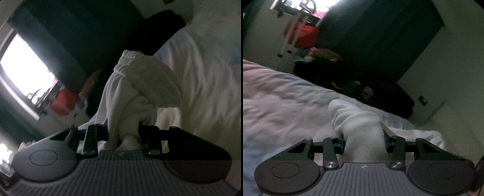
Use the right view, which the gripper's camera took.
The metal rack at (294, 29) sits 70 cm from the camera.
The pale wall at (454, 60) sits 122 cm from the camera.
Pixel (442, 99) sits 131 cm from the camera.
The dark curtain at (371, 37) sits 134 cm from the camera.
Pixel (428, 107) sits 145 cm from the camera.
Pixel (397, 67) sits 179 cm from the camera.
